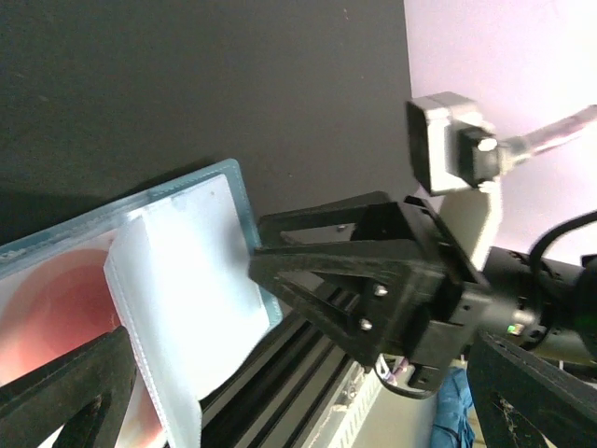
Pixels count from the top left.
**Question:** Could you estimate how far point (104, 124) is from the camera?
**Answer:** 0.144 m.

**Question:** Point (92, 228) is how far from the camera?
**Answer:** 0.137 m.

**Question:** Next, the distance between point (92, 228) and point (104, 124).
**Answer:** 0.041 m.

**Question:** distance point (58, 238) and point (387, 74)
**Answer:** 0.446 m.

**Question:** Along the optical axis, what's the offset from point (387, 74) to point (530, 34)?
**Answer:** 0.076 m.

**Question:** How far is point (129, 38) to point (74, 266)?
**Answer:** 0.097 m.

